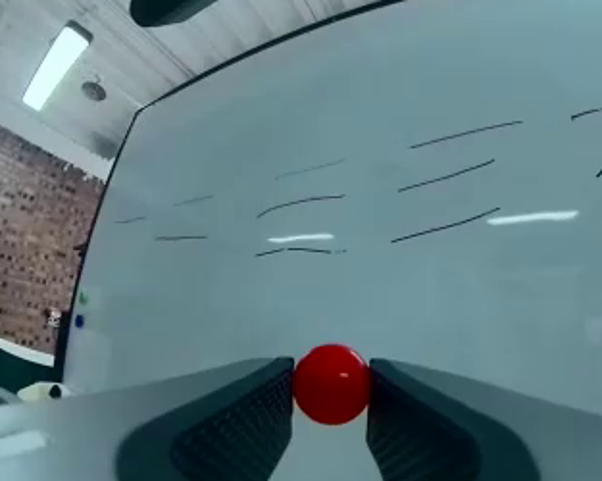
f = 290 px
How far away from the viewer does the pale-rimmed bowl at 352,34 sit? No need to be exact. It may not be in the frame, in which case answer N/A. N/A
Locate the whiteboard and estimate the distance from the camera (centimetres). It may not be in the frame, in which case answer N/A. 541,287, 18 centimeters
